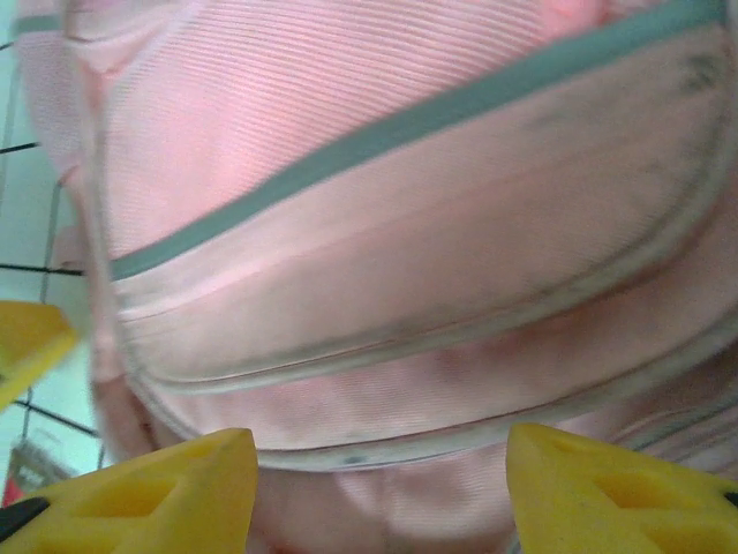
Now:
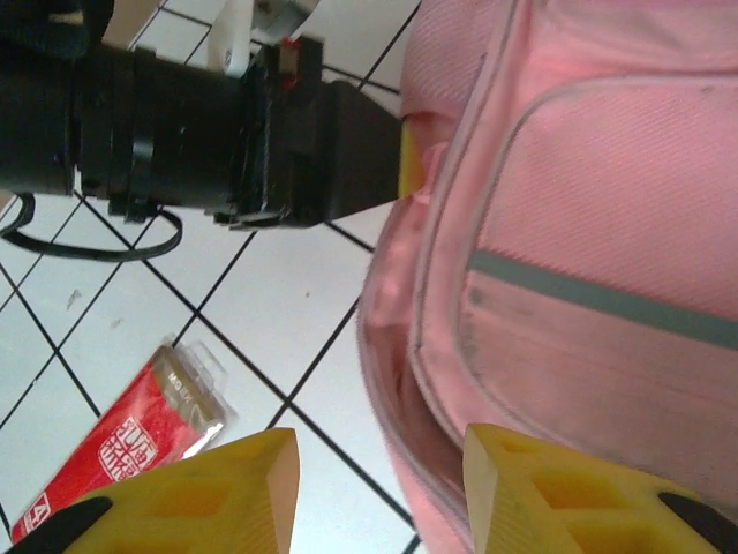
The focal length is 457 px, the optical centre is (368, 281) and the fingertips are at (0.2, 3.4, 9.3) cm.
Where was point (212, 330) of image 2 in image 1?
[45, 414]
